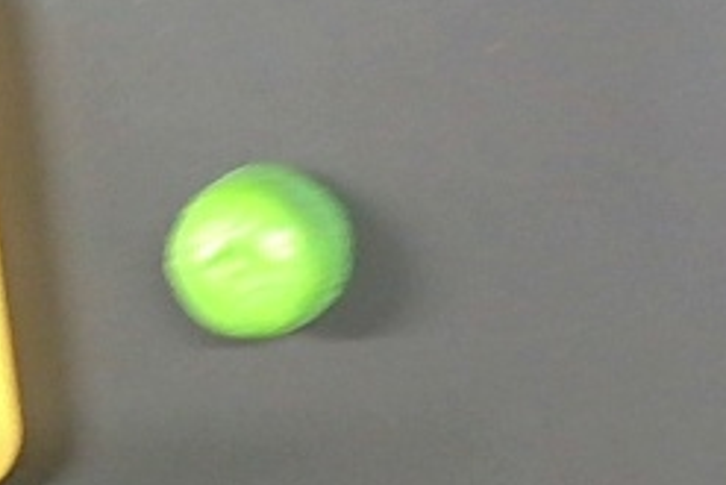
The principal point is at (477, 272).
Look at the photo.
Report x, y, z in millimetres for the apple, relative to the camera, with axes x forward, y left, z up. [473, 90, 9]
